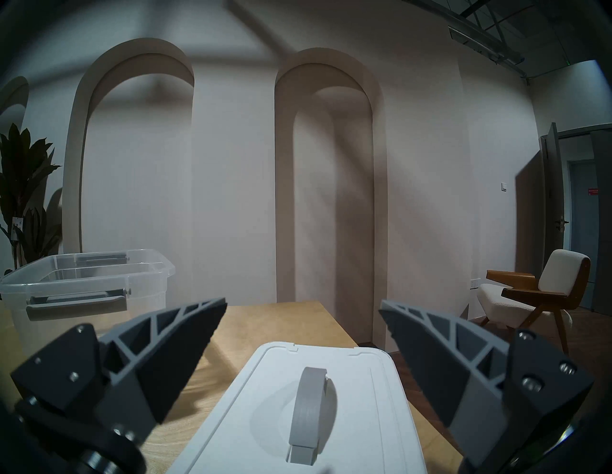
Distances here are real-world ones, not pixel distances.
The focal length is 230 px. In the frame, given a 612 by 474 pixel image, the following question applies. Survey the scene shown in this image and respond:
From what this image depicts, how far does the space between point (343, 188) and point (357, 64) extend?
0.913m

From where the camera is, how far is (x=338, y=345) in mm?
399

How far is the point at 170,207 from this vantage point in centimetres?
143.2

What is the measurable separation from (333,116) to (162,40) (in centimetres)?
126.9

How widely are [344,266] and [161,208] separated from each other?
4.367 feet

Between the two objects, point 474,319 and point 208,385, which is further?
point 474,319

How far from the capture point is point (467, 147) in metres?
1.768

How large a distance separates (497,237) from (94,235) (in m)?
3.474

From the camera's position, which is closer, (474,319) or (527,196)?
(474,319)

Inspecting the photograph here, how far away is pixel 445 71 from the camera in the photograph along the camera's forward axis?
5.607 ft

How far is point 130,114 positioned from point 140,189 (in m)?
0.521

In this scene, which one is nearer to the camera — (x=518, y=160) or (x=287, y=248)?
(x=287, y=248)

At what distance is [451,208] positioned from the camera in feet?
5.720

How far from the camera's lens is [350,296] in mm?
1775

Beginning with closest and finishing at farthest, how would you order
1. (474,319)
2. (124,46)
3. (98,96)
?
(124,46)
(98,96)
(474,319)

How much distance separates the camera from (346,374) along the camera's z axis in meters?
0.297

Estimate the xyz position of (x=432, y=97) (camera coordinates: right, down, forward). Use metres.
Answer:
(1.031, -1.101, 1.672)

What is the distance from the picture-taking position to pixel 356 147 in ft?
5.694

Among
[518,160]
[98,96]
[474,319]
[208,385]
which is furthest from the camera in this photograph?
[518,160]

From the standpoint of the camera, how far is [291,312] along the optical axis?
1.796 feet

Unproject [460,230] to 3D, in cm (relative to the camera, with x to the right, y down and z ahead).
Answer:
(127.4, -4.6, 177.5)

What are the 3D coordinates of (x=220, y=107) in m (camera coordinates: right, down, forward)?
(-0.494, -0.772, 1.317)

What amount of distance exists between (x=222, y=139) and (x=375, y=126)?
1124 millimetres
